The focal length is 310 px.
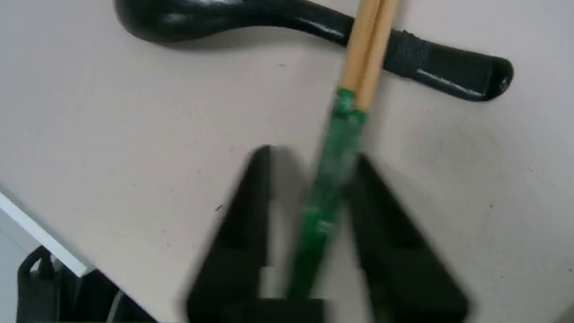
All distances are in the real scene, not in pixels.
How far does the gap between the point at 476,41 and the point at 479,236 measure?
8.6 cm

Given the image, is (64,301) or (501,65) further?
(64,301)

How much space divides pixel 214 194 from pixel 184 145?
2.8cm

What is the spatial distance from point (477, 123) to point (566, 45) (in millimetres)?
48

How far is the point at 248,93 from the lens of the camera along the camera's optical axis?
147 mm

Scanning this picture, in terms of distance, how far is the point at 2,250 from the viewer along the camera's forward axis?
102.8 centimetres

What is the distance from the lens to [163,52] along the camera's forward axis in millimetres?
146

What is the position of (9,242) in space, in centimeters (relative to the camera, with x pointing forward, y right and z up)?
(102.5, -94.0, -27.4)

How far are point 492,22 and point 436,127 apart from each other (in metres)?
0.050

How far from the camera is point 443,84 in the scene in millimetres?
130

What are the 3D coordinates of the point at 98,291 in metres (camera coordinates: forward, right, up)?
(0.768, -0.478, -0.331)

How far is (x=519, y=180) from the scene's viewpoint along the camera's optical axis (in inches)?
5.36

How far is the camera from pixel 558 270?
137mm

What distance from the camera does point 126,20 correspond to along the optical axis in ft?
0.424

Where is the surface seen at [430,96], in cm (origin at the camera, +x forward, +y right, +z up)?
(13.6, 6.4, 2.9)

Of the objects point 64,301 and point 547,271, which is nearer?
point 547,271

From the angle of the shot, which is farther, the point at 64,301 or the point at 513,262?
the point at 64,301

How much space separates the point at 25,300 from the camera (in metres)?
0.714

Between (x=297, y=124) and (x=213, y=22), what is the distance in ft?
0.187

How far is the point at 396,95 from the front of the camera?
0.138 meters

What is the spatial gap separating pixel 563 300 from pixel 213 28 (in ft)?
0.643
